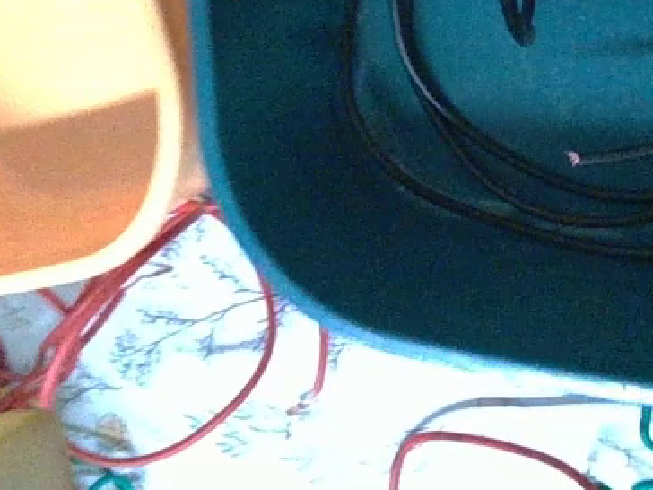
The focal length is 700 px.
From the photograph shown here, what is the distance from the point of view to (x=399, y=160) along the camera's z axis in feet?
0.68

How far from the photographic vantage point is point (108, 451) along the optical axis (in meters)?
0.31

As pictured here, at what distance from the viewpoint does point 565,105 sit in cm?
18.2

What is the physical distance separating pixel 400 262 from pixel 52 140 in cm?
15.4

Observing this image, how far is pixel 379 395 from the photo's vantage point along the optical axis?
0.791 feet

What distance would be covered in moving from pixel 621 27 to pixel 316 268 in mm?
99

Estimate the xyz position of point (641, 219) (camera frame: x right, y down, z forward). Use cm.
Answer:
(8.3, -0.6, 17.8)

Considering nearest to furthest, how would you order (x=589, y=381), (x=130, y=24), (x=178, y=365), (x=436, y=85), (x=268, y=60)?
1. (x=589, y=381)
2. (x=268, y=60)
3. (x=436, y=85)
4. (x=130, y=24)
5. (x=178, y=365)

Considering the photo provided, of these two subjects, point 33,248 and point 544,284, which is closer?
point 544,284

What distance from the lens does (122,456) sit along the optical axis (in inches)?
12.14

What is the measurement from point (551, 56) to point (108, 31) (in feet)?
0.49

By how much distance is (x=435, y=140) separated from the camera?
0.659 feet

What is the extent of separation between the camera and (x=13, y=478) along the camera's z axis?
0.09 m

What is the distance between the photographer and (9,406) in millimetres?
300

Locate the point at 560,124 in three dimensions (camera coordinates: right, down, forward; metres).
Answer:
(0.064, -0.033, 0.185)

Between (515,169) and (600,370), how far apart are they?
0.229ft

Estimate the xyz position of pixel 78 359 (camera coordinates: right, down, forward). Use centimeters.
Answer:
(-10.1, 4.6, 30.1)

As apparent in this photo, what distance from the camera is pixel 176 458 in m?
0.29

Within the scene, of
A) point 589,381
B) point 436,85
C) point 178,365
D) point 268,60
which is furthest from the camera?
point 178,365

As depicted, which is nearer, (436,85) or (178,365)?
(436,85)

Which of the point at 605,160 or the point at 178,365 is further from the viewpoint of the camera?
the point at 178,365

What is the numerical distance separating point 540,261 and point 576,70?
0.168ft
